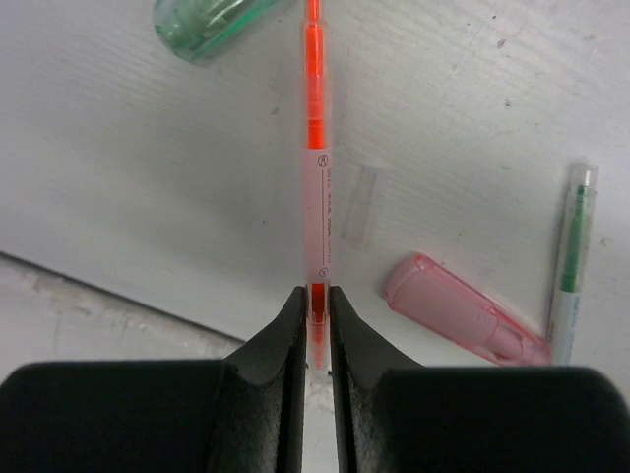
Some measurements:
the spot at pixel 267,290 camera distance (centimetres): 18
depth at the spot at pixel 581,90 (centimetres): 14
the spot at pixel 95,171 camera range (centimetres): 15
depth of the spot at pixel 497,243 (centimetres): 16
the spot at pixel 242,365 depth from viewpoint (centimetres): 8
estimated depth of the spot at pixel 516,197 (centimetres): 15
